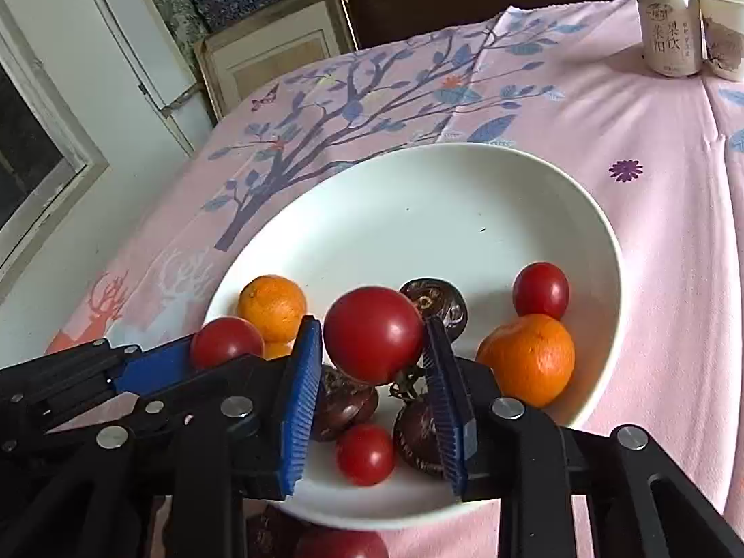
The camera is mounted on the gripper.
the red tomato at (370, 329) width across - 0.03m
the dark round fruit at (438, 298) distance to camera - 0.21m
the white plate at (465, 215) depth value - 0.28m
